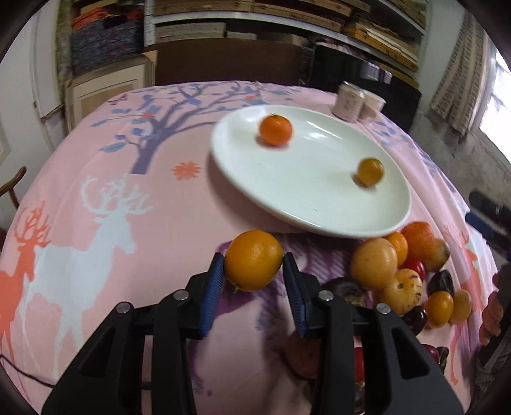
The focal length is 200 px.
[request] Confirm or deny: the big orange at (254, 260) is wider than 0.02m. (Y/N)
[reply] Y.
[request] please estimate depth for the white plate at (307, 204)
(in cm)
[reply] It's 18.7cm away.
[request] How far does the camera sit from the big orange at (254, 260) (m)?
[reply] 0.107m.
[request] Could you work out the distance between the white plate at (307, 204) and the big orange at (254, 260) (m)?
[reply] I get 0.101m.
